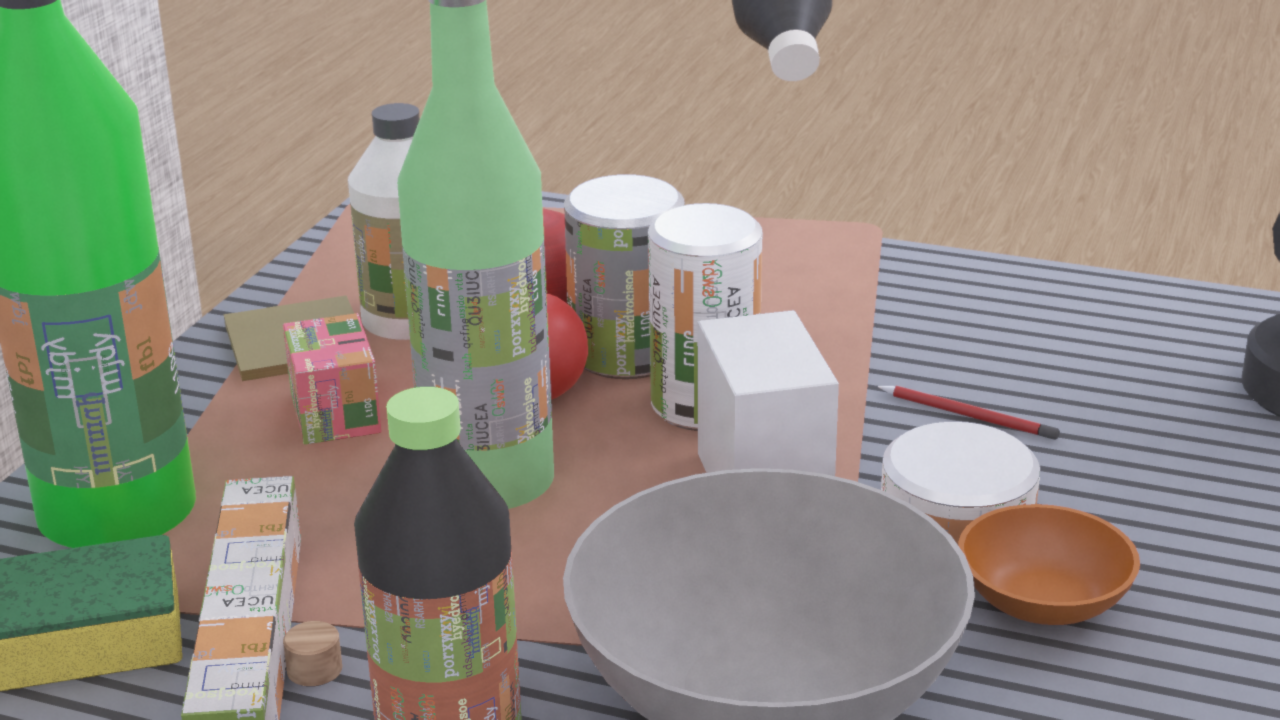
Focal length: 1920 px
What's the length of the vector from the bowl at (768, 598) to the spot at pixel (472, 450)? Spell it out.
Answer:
seven inches
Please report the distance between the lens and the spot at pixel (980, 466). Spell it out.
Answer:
forty-one inches
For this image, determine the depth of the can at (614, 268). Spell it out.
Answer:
forty-six inches
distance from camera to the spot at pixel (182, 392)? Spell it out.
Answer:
forty-seven inches
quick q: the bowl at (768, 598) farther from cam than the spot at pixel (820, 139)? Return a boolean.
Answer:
false
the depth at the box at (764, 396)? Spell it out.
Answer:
forty inches
